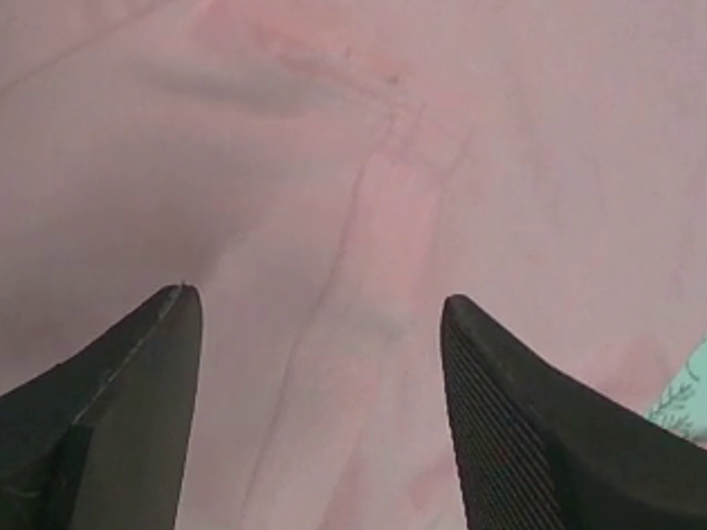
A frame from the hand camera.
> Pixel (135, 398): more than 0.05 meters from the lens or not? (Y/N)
Y
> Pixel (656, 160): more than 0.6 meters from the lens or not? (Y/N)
N
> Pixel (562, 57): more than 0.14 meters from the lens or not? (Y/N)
Y
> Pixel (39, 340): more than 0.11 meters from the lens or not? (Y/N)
Y
